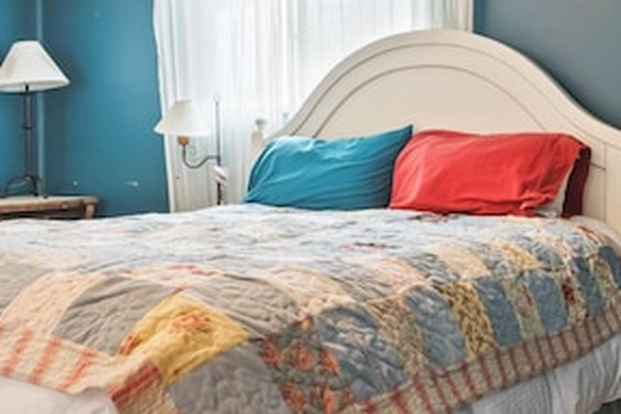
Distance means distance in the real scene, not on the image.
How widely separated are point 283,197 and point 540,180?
91cm

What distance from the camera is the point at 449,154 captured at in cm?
294

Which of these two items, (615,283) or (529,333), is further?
(615,283)

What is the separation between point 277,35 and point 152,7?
0.88 meters

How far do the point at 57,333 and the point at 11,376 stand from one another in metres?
0.10

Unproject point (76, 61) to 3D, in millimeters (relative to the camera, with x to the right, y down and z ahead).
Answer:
(-1323, -822, 4667)

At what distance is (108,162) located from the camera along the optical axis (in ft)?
15.0

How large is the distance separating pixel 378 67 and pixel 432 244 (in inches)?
59.0

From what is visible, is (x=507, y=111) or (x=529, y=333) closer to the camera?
(x=529, y=333)

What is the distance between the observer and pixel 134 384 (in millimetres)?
1106

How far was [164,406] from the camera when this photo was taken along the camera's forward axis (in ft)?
3.67

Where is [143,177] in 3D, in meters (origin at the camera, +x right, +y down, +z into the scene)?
(-0.88, -0.15, 4.42)

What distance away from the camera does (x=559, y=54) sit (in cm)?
312

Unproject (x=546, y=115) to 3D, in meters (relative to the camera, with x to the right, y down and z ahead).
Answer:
(0.81, -0.32, 3.02)

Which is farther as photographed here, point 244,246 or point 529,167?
point 529,167

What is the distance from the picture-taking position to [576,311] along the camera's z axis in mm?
2201

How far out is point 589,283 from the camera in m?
2.35

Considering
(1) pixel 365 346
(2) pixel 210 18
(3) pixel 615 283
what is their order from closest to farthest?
(1) pixel 365 346 < (3) pixel 615 283 < (2) pixel 210 18

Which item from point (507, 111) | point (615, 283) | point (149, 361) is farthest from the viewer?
point (507, 111)

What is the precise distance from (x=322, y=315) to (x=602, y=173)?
5.91ft

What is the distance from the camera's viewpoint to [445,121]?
3214 millimetres

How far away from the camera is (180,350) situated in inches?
45.5

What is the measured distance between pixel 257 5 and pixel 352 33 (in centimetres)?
54
